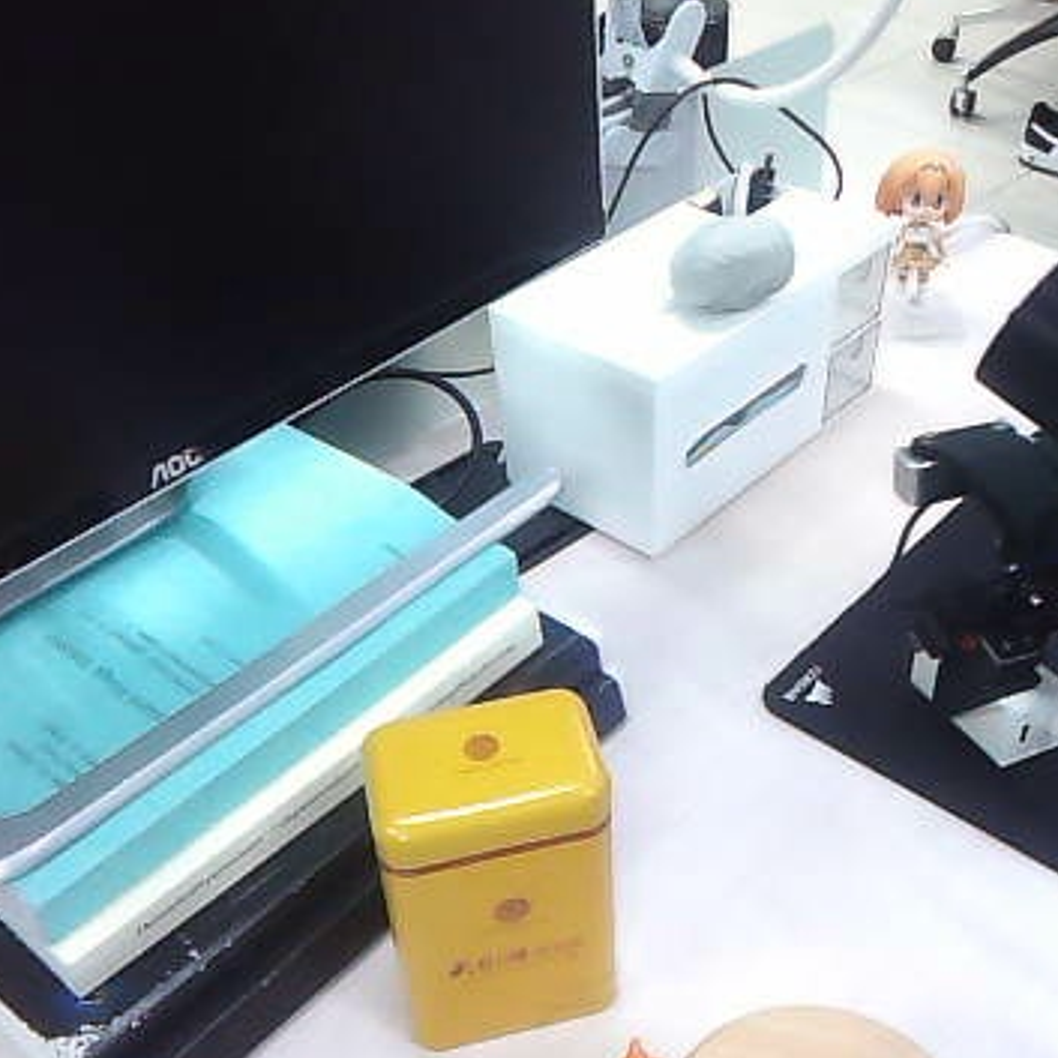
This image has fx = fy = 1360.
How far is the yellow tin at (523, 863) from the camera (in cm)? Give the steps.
True span ≈ 8.2 cm
Edges: (385, 892), (611, 845)
Apparent span = √((611 - 385)² + (892 - 845)²) = 231 px
Distance = focal length × true span / apparent span = 1360 × 8.2 / 231 = 48.3 cm
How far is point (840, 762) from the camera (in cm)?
65.8
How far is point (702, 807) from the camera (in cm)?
64.0
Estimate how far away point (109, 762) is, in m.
0.528
